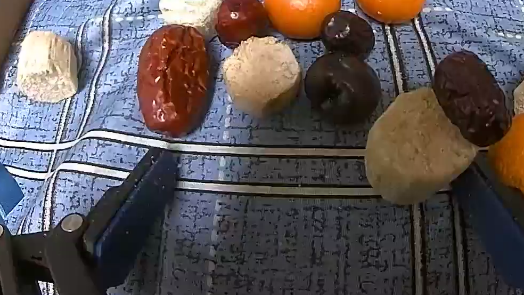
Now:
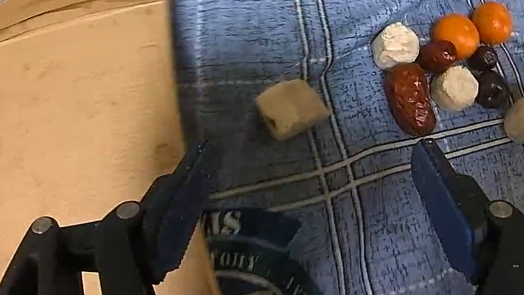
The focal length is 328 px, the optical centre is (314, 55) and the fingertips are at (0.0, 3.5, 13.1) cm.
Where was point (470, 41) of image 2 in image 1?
out of view
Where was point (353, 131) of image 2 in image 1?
[100, 109]
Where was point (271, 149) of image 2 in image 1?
[34, 110]
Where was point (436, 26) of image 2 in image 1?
out of view
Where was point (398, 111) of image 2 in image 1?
[138, 91]
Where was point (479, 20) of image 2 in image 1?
out of view
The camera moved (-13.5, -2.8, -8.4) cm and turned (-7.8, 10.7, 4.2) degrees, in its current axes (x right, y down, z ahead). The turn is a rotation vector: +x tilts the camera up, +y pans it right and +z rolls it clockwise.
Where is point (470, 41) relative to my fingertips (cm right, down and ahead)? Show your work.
In image 1: out of view, so can't triangulate
Depth ≈ 20.6 cm
Right of the camera ≈ 10.7 cm
Down from the camera ≈ -0.9 cm
Offset = (right, down, depth) − fingertips = (10.7, -0.9, 20.6) − (0.0, 3.5, 13.1) = (10.7, -4.4, 7.5) cm
Would the fingertips close on that exact spot? no
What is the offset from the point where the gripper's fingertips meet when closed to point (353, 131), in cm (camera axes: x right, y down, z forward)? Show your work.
In image 1: (100, 109)
Lens distortion: too large to triangulate
Depth ≈ 18.8 cm
Right of the camera ≈ 2.3 cm
Down from the camera ≈ 4.5 cm
Offset = (right, down, depth) − fingertips = (2.3, 4.5, 18.8) − (0.0, 3.5, 13.1) = (2.3, 1.0, 5.7) cm
Would the fingertips close on that exact spot? no
